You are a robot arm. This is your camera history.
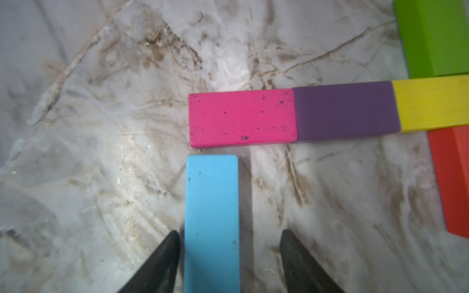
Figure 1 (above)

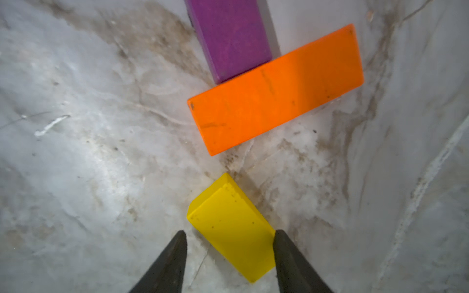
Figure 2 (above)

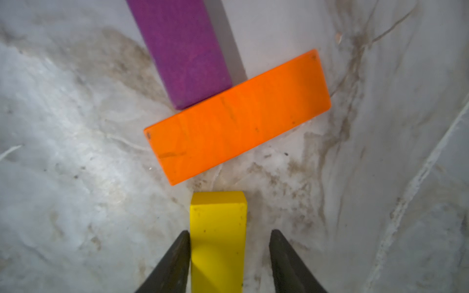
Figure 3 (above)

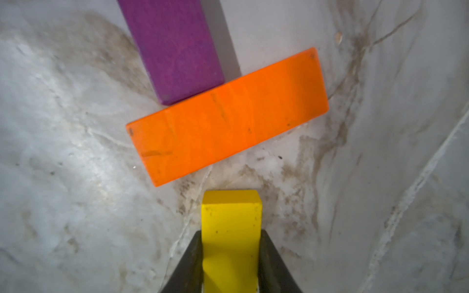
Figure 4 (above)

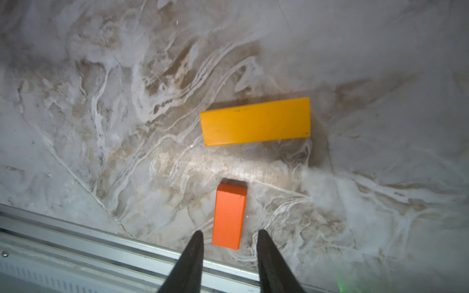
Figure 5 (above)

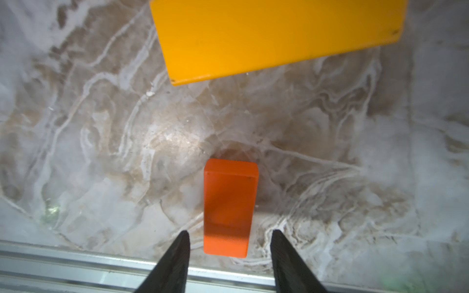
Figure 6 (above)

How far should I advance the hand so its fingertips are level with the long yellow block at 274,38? 0.010 meters.
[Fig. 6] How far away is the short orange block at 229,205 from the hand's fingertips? Around 0.019 meters, I'd say.
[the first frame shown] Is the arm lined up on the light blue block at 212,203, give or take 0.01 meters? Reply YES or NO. NO
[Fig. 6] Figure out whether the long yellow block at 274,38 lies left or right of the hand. Right, no doubt.
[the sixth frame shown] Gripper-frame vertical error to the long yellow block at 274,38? Around 0.094 meters up, I think.
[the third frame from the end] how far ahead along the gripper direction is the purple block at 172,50 About 0.010 meters along the axis.
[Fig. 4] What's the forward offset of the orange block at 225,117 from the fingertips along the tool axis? The orange block at 225,117: 0.007 meters.
